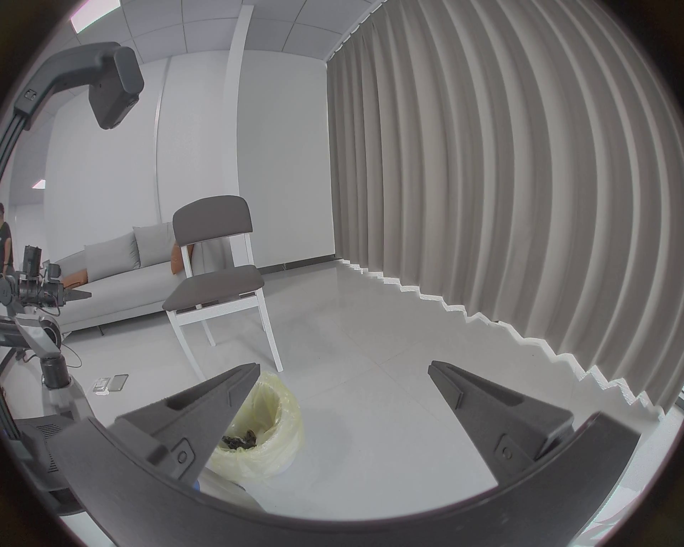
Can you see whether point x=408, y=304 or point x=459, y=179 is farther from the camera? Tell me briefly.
Point x=408, y=304.
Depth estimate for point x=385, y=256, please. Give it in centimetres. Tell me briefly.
Depth: 167.8 centimeters.
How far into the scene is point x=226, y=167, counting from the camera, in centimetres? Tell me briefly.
The depth is 109.8 centimeters.
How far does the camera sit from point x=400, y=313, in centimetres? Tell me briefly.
The camera is 118.6 centimeters from point x=400, y=313.
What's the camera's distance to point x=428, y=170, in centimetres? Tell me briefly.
Point x=428, y=170 sits about 107.2 centimeters away.
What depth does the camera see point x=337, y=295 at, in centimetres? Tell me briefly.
Depth: 152.9 centimeters.
